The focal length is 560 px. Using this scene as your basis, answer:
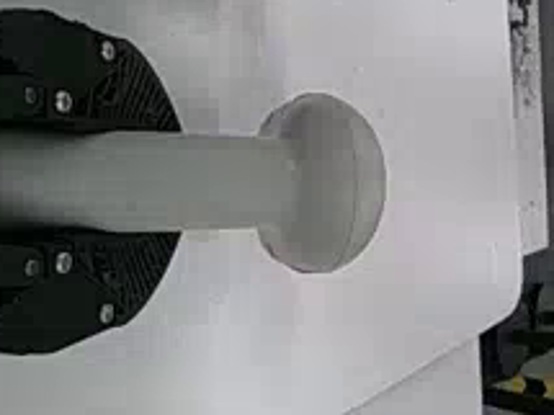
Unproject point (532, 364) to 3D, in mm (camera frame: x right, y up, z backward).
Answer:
(1071, -663, -2258)

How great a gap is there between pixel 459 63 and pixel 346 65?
144 mm

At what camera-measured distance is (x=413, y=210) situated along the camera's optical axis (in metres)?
0.390

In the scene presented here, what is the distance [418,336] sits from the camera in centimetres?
39.6

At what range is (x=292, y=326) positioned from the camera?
1.026 feet

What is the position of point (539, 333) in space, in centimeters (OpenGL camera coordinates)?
(101.5, -49.1, -207.1)

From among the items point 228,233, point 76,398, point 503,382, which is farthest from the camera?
point 503,382

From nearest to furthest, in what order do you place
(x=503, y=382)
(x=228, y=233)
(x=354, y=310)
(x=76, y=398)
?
(x=76, y=398)
(x=228, y=233)
(x=354, y=310)
(x=503, y=382)

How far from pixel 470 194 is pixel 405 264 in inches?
4.10

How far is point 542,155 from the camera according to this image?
8.161 ft

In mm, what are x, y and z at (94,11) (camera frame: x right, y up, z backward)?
(-73, 79, -232)

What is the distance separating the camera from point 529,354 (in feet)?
7.553

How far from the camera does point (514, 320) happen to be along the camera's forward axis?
85.44 inches

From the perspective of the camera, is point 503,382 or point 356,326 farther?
point 503,382

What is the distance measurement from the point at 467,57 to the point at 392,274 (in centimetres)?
19.8

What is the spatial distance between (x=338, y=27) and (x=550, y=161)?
257.2 cm

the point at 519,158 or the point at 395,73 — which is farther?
the point at 519,158

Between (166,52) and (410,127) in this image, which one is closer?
(166,52)

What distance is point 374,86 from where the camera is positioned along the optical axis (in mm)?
358

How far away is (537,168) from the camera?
8.047ft

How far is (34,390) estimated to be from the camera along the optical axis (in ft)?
0.734

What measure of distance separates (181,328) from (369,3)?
0.232 metres

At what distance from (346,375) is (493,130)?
261mm
